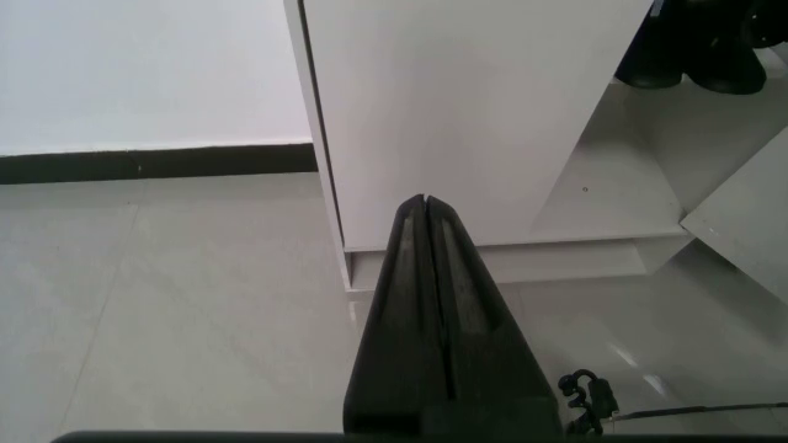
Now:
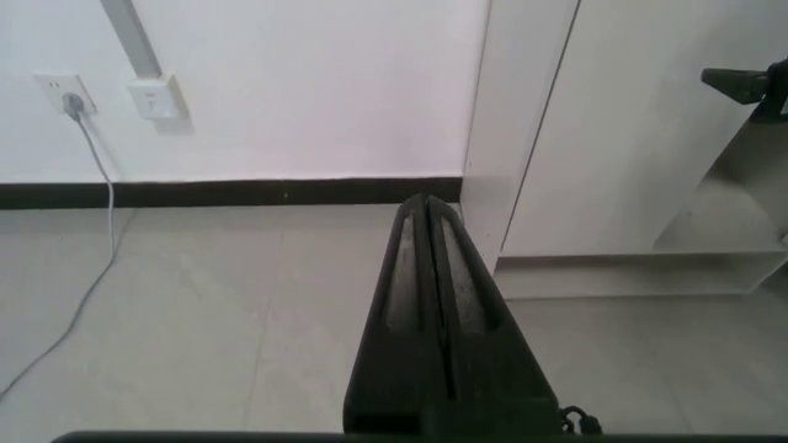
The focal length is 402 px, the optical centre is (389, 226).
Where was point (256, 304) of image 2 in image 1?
[90, 299]
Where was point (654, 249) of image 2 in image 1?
[531, 237]
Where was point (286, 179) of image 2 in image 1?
[130, 150]
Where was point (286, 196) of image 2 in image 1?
[137, 169]
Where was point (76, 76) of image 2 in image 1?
out of view
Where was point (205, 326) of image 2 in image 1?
[26, 326]
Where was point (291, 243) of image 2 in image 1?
[140, 224]
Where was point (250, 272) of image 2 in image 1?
[89, 261]
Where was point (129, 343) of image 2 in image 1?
out of view
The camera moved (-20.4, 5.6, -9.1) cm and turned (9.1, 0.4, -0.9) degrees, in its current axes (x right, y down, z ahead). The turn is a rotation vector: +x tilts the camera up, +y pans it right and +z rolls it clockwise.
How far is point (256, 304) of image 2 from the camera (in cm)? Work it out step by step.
In image 1: (90, 299)
Lens distortion: small
Without the rotation = (90, 299) rotated by (-9.1, -0.4, 0.9) degrees = (71, 363)
Parallax in x = 71 − 256 = -185 px
Pixels from centre = 71 − 389 = -318 px
Depth = (focal length × move right − pixels from centre × move ahead) / parallax = (402 × (-20.4) − (-318) × (-9.1)) / (-185) = (-8200.8 − 2893.8) / (-185) = -11094.6 / (-185) = 60.0 cm
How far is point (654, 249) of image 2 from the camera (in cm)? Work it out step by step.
In image 1: (531, 237)
Lens distortion: small
Without the rotation = (531, 237) rotated by (-9.1, -0.4, 0.9) degrees = (530, 304)
Parallax in x = 530 − 654 = -124 px
Pixels from centre = 530 − 389 = 141 px
Depth = (focal length × move right − pixels from centre × move ahead) / parallax = (402 × (-20.4) − 141 × (-9.1)) / (-124) = (-8200.8 − (-1283.1)) / (-124) = -6917.7 / (-124) = 55.8 cm
